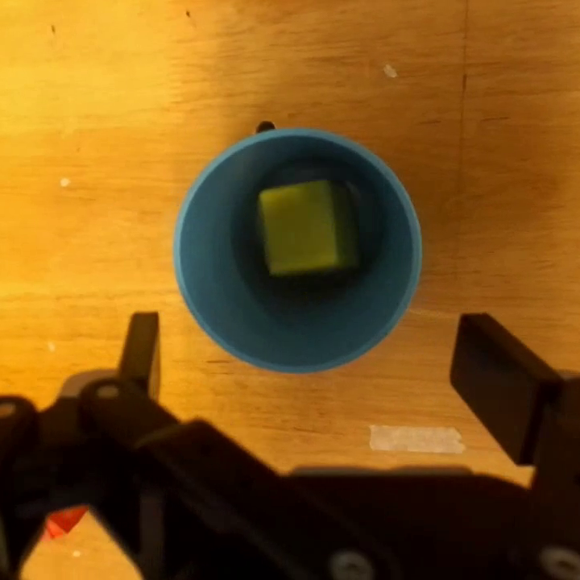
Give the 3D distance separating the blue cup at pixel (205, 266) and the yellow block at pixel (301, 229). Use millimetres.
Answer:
50 millimeters
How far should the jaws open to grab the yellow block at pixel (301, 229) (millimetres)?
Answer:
43 millimeters
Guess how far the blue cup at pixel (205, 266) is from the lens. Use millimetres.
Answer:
204 millimeters
